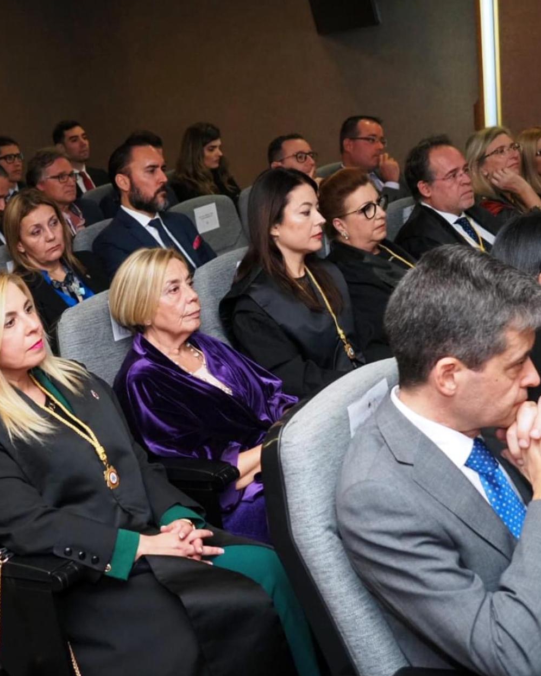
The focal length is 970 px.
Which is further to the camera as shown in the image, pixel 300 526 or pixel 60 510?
pixel 60 510

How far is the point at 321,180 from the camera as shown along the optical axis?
15.7 feet

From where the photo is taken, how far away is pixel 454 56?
7.56 m

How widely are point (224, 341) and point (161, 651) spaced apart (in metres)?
1.31

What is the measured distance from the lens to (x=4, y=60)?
8.85 m

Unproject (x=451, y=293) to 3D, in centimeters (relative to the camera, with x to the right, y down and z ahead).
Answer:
(28, -7, 149)

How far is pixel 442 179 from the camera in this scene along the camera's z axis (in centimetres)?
422

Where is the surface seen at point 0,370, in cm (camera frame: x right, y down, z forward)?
(-61, 7, 221)

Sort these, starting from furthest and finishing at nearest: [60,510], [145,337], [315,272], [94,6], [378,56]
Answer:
[94,6]
[378,56]
[315,272]
[145,337]
[60,510]

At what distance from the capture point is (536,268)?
2119 mm

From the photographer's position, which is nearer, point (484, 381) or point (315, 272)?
point (484, 381)

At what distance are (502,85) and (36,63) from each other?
5.05 m

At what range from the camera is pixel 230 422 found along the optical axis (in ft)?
8.88

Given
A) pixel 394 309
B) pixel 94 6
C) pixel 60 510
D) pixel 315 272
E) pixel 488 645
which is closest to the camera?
pixel 488 645

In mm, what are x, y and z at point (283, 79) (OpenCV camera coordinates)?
(115, -2225, 8329)

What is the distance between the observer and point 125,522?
87.7 inches

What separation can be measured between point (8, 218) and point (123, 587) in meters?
2.05

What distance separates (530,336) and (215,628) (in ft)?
2.85

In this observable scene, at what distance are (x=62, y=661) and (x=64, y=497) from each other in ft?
1.28

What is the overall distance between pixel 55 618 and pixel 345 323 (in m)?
1.73

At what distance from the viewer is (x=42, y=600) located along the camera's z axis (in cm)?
185

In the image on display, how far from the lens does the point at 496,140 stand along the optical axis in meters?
4.86

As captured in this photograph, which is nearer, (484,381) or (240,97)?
(484,381)
